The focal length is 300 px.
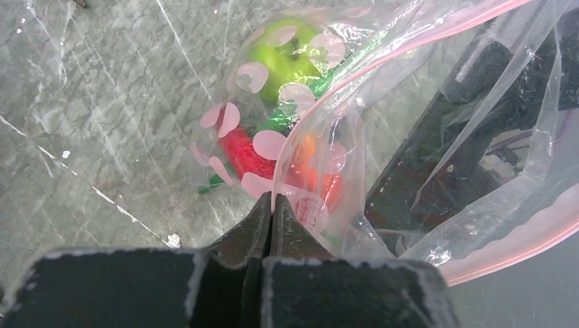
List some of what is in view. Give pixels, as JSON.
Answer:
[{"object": "pink zip strip", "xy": [407, 50]}]

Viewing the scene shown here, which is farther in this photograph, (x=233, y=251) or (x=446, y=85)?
(x=446, y=85)

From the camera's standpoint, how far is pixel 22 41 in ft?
0.877

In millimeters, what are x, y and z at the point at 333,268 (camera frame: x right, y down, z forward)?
(5, 11, 33)

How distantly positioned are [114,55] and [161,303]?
32.1cm

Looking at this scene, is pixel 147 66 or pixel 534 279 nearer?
pixel 147 66

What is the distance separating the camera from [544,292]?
36.2 centimetres

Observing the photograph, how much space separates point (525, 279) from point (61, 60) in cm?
56.3

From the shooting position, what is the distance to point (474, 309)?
33.6cm

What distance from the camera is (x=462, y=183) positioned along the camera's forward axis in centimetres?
35.0

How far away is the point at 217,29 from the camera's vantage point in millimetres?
308

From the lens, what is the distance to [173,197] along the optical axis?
282 millimetres

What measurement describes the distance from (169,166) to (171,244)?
7.4 cm

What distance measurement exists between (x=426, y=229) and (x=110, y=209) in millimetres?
327

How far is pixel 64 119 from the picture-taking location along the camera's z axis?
0.268 meters

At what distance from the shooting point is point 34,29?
0.271m

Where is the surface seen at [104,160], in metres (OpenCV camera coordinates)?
(-0.172, -0.005, 0.272)

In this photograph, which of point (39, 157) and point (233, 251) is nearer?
point (233, 251)
